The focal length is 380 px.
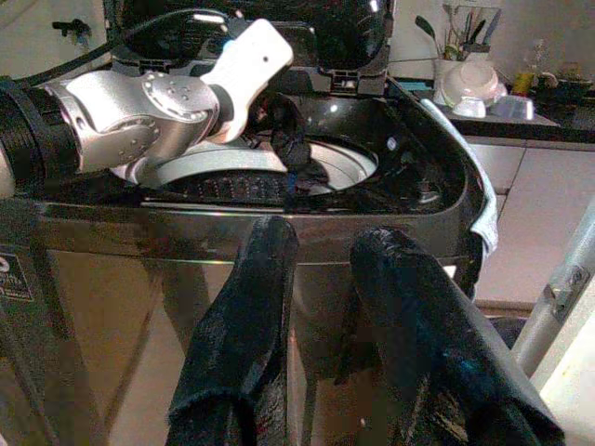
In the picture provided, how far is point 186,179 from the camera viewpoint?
728mm

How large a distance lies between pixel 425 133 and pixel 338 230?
0.236 metres

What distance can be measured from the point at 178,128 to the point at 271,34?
12.4 cm

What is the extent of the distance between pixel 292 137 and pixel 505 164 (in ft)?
2.620

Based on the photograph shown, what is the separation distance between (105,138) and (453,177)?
32.5 centimetres

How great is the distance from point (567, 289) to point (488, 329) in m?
0.311

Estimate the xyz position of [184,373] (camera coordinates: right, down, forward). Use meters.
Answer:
(-0.018, 0.025, 0.062)

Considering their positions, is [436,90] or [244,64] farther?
[436,90]

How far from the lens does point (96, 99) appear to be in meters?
0.241

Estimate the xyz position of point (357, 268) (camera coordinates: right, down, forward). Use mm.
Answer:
(16, 13, 99)

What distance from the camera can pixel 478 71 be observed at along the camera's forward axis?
114.2 cm

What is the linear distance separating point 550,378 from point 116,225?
0.394m

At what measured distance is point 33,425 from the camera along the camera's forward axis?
484mm

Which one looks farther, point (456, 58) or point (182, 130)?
point (456, 58)

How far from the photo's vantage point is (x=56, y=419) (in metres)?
0.479

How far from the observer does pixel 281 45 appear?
13.02 inches

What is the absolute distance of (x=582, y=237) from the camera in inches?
11.92

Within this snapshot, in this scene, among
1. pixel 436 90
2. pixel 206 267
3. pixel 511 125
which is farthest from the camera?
pixel 436 90

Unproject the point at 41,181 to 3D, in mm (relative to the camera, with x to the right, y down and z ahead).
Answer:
(-156, -23, 233)

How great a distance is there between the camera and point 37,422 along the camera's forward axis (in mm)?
481

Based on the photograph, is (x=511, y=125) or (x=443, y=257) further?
(x=511, y=125)

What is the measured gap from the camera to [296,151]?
0.481 m

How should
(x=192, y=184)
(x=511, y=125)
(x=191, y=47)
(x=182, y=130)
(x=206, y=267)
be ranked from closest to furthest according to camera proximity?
(x=182, y=130) → (x=206, y=267) → (x=191, y=47) → (x=192, y=184) → (x=511, y=125)
